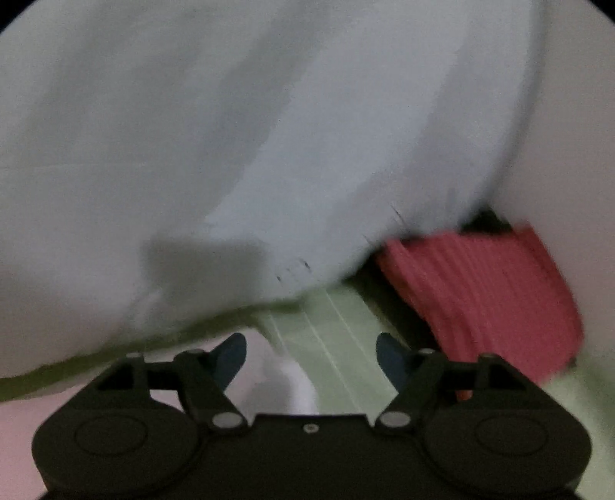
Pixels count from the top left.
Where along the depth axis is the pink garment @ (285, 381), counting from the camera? ~249 millimeters
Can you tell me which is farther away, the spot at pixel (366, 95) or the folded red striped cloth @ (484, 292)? The folded red striped cloth @ (484, 292)
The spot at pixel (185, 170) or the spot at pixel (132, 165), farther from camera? The spot at pixel (185, 170)
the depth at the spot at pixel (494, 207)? ~380 millimeters
